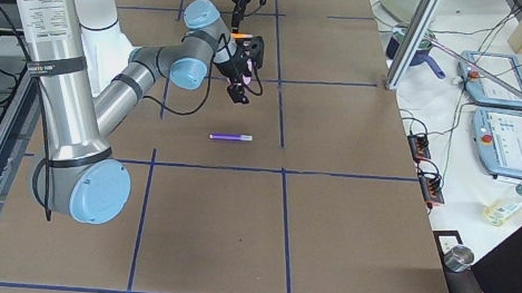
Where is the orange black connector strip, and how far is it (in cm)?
(431, 184), 128.9 cm
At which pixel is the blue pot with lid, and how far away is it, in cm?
(422, 56), 161.0 cm
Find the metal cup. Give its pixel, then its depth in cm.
(458, 257), 109.1 cm
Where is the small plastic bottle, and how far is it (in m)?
(498, 212), 1.211 m
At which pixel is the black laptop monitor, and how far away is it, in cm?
(521, 277), 85.6 cm
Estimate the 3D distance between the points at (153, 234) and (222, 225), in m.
0.191
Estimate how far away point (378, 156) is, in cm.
127.1
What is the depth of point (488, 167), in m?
1.355
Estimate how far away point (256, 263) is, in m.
1.070
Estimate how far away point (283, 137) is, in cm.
131.6
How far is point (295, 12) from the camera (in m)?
1.708
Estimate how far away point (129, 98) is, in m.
0.933
